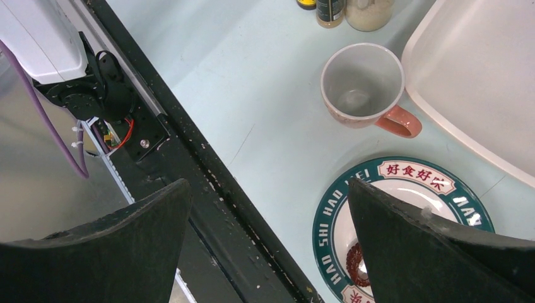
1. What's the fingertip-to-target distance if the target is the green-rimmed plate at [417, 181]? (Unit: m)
About 0.257 m.
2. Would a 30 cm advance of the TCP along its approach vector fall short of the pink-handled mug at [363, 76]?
No.
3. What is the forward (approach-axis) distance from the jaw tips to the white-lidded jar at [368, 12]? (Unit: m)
Roughly 0.274 m ahead of the tips.
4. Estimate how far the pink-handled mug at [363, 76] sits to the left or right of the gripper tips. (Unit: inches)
My estimate is 4.4 in to the right.
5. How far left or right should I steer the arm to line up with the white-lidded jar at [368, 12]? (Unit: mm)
Approximately 126 mm to the right.
